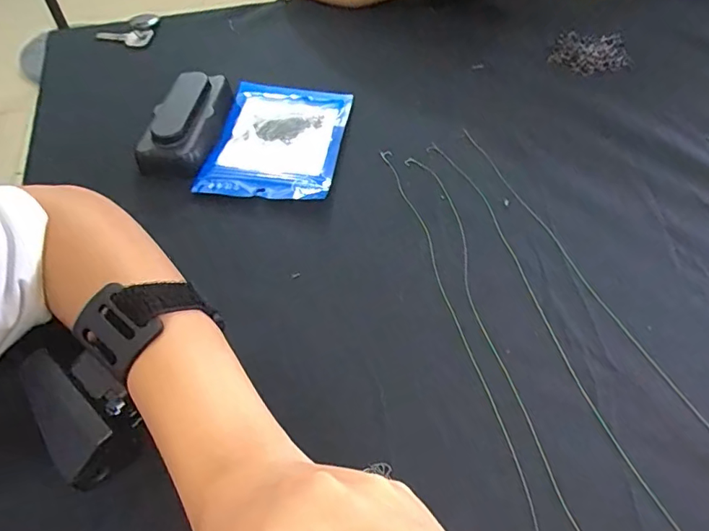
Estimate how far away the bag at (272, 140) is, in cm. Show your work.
Edge pixels: (192, 192), (353, 96)
Physical span ≈ 15.1 cm
Span in pixels = sqrt((353 - 192)^2 + (192 - 96)^2) = 187 px
Focal length ≈ 490 px
Distance from the camera = focal length * physical span / span in pixels = 490 * 15.1 / 187 = 39.6 cm
